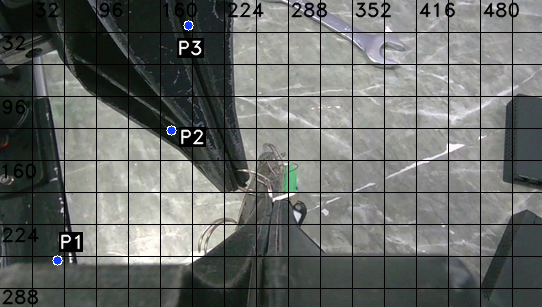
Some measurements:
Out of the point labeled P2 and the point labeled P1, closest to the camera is the point labeled P2.
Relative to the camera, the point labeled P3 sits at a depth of 106 millimeters.
